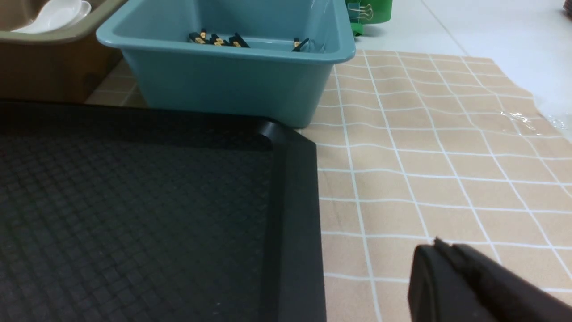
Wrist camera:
[request] Can you estimate how far the surface at (515, 180) is from the surface at (483, 244) (m)?
[reply] 0.109
[request] Can you estimate how far the surface at (191, 29) is from the surface at (233, 250) (m)?
[reply] 0.432
[request] Can you estimate how far the surface at (143, 18) is from the surface at (445, 173) (m)?
[reply] 0.346
[request] What's the distance from my viewpoint to the surface at (445, 173) (m)?
[reply] 0.400
[request] which is deeper the surface at (515, 180) or the surface at (233, 250)
[reply] surface at (515, 180)
[request] Am I right that the surface at (98, 231) is closer to the camera than the surface at (143, 18), or not?
[reply] Yep
